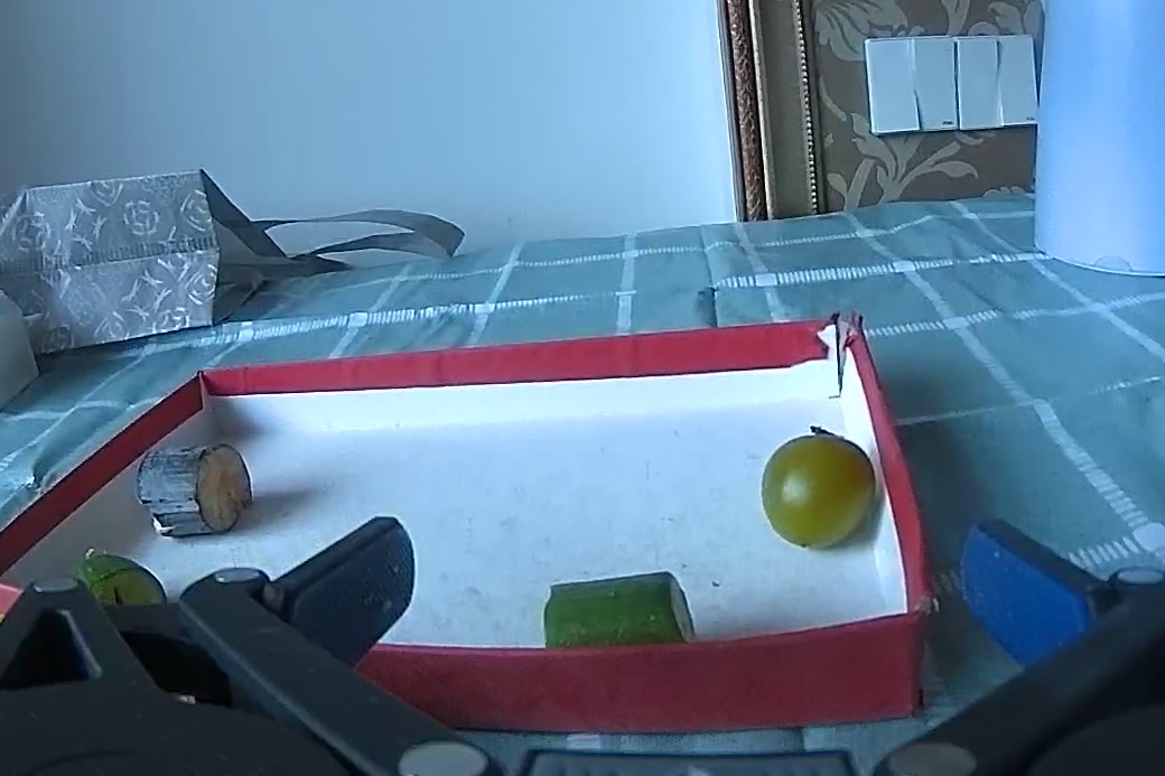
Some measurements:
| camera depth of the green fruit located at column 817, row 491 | 24.5 cm |
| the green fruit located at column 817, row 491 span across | 3.6 cm |
